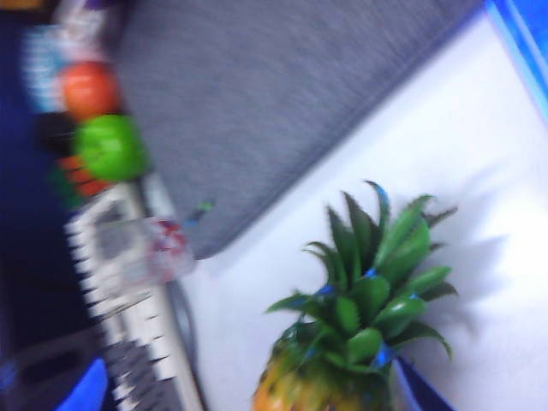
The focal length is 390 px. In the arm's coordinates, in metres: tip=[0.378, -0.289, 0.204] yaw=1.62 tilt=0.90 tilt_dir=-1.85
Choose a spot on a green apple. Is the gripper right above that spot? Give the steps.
Green apple: at (111, 150)
Going straight down, the gripper lands at: (519, 233)
Offset right in the picture ≈ -0.393 m
Offset up in the picture ≈ 0.009 m
Picture right, in the arm's axes = (cos(yaw), sin(yaw)) = (cos(1.62), sin(1.62)) = (-0.049, 0.999)
Picture up, in the arm's axes = (-sin(yaw), cos(yaw)) = (-0.999, -0.049)
Move = offset right · picture right + offset up · picture up = -0.393 · (-0.049, 0.999) + 0.009 · (-0.999, -0.049) = (0.010, -0.393) m
New position = tip + move = (0.378, -0.289) + (0.010, -0.393) = (0.388, -0.682) m
Length of the move = √(0.010² + (-0.393)²) = 0.393 m
Lined up (within 0.02 m)? 0.393 ≥ 0.02, so no
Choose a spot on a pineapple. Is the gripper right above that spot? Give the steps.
Pineapple: at (330, 363)
Going straight down, the gripper lands at: (519, 233)
Offset right in the picture ≈ -0.056 m
Offset up in the picture ≈ -0.075 m
Picture right, in the arm's axes = (cos(yaw), sin(yaw)) = (cos(1.62), sin(1.62)) = (-0.049, 0.999)
Picture up, in the arm's axes = (-sin(yaw), cos(yaw)) = (-0.999, -0.049)
Move = offset right · picture right + offset up · picture up = -0.056 · (-0.049, 0.999) + (-0.075) · (-0.999, -0.049) = (0.078, -0.052) m
New position = tip + move = (0.378, -0.289) + (0.078, -0.052) = (0.456, -0.341) m
Length of the move = √(0.078² + (-0.052)²) = 0.094 m
Lined up (within 0.02 m)? 0.094 ≥ 0.02, so no
